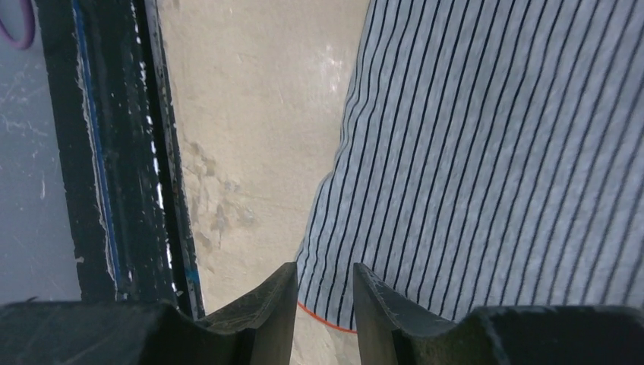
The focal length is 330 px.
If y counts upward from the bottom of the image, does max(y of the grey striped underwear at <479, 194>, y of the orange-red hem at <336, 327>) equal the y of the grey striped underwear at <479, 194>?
Yes

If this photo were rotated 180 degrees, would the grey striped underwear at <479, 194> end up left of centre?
Yes

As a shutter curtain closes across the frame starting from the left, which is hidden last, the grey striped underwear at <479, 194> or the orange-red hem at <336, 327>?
The grey striped underwear

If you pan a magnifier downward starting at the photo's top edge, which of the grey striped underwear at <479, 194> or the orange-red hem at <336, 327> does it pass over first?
The grey striped underwear

